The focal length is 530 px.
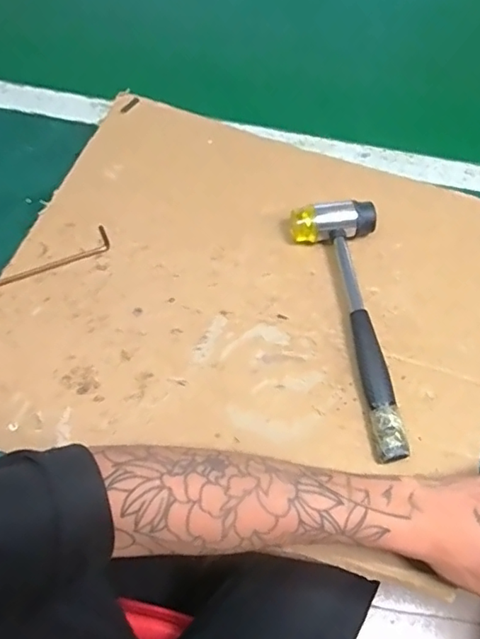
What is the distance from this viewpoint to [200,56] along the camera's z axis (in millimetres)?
1092

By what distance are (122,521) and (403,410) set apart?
251mm

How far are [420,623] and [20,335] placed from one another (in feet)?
3.211

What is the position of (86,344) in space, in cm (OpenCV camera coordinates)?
(-13.1, 2.4, 48.5)

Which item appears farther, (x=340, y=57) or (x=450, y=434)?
(x=340, y=57)

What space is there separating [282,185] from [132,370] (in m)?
0.248

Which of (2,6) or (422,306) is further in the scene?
(2,6)

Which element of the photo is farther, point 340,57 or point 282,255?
point 340,57

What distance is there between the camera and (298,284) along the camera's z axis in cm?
51.0

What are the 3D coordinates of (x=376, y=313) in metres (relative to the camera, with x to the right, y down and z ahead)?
(0.128, -0.005, 0.485)

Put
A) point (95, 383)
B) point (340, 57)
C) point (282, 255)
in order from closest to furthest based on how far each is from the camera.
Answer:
point (95, 383), point (282, 255), point (340, 57)

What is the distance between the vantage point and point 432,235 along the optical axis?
1.722 ft

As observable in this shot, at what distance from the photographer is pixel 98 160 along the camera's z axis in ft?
1.891

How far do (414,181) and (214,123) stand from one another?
22.9cm

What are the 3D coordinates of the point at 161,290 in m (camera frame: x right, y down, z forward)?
(-0.069, -0.024, 0.509)

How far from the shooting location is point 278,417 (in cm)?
44.7

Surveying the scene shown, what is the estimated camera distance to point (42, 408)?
0.458 meters

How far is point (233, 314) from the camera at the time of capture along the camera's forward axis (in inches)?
19.46

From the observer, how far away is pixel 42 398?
1.514 feet

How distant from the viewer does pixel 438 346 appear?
1.532ft

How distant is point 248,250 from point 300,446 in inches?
7.87

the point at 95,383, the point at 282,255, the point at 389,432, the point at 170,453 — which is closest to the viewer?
the point at 170,453

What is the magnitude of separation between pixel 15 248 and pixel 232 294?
0.211 m
